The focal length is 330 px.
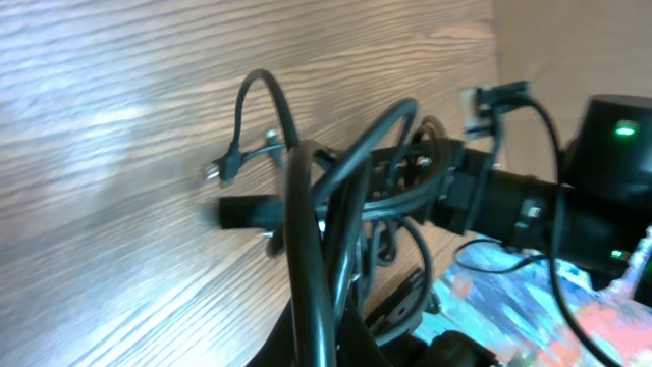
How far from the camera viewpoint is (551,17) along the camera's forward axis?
2.035ft

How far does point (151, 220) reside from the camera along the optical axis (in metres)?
0.287

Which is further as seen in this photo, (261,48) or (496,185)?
(261,48)

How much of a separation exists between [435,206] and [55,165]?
284mm

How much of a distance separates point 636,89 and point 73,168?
81.5 centimetres

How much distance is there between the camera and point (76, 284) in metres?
0.256

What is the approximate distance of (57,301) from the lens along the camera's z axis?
0.248m

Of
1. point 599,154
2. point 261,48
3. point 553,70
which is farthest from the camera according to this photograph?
point 553,70

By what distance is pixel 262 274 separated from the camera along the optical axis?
366 millimetres

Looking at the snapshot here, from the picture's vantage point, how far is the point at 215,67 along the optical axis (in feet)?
1.032

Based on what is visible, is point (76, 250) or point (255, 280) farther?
point (255, 280)

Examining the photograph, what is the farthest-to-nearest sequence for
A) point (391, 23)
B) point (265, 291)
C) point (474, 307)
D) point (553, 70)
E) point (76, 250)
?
point (474, 307)
point (553, 70)
point (391, 23)
point (265, 291)
point (76, 250)

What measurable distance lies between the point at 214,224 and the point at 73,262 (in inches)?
4.46

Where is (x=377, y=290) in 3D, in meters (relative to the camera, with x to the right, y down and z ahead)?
(0.076, 0.160, 0.499)

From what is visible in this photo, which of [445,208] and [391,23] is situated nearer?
[445,208]

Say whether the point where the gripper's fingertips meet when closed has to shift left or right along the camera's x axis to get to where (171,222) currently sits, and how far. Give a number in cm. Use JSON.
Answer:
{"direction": "left", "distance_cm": 14.0}

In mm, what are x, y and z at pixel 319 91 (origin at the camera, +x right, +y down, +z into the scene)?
(-9, -112, 400)

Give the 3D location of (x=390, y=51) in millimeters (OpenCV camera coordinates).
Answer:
(92, -192, 480)

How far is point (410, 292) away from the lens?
0.520 metres

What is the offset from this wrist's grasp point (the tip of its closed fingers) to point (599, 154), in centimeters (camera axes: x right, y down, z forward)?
(18.4, -5.3, 12.4)

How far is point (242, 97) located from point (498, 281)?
934 millimetres

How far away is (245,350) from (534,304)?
864 mm

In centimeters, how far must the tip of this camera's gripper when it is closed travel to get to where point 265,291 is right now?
29.5

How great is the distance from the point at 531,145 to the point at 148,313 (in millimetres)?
780

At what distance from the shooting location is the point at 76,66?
246 mm

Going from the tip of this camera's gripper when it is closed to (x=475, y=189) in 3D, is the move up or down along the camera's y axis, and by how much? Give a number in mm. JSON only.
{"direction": "up", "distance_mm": 30}

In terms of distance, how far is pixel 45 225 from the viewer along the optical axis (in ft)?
0.790
